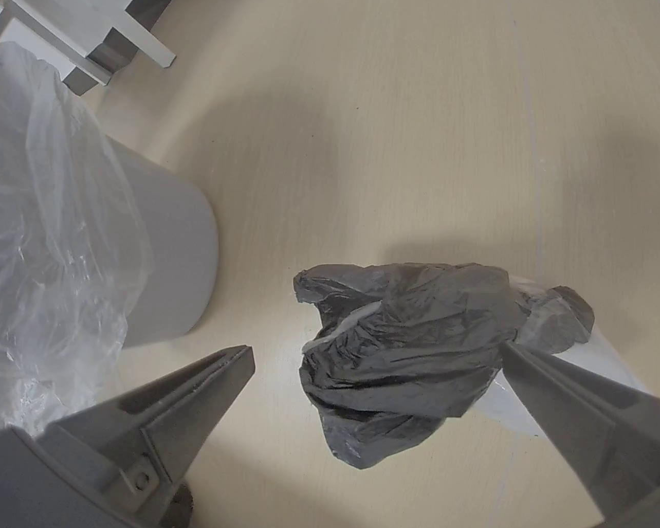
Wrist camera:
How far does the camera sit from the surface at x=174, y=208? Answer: 21.3 cm
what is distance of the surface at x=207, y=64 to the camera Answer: 33.0 cm
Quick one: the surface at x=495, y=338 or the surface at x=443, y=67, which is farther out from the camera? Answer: The surface at x=443, y=67
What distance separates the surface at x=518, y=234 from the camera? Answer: 16.4 cm
